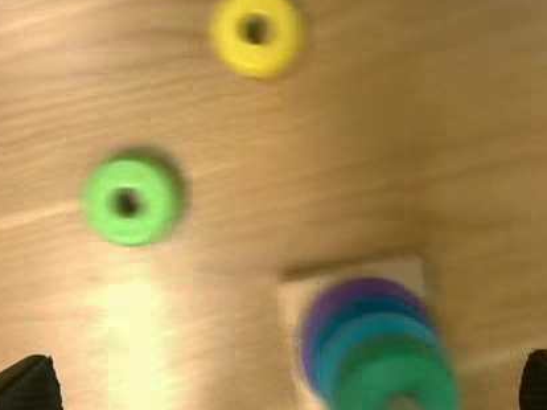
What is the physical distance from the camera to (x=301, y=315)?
0.968 ft

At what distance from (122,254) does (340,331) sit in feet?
0.458

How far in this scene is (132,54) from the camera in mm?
294

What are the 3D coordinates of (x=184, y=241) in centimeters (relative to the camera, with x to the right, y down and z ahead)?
(-5.3, 2.1, 30.9)

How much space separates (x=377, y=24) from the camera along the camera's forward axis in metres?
0.295

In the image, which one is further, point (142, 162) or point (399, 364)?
point (142, 162)

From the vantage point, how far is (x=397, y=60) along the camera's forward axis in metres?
0.298

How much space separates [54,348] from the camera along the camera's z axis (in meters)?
0.316

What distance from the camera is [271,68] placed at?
0.923 feet

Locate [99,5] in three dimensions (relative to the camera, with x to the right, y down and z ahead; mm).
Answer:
(-98, -112, 289)

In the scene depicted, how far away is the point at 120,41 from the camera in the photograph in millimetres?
292

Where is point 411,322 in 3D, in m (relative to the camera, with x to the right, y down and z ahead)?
(0.066, 0.056, 0.246)

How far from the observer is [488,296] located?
12.58 inches

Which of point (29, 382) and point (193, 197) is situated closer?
point (29, 382)

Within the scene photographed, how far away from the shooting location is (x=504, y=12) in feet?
0.973

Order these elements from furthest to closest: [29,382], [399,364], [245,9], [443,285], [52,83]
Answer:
[443,285] → [52,83] → [245,9] → [399,364] → [29,382]

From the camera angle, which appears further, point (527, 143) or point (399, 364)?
point (527, 143)

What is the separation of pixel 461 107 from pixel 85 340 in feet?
0.872

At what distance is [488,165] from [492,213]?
1.15 inches

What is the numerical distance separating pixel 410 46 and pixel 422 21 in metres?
0.016

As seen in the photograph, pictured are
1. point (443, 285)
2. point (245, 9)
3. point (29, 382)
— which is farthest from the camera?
point (443, 285)

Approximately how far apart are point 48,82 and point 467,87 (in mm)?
243

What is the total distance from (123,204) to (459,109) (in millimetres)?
203
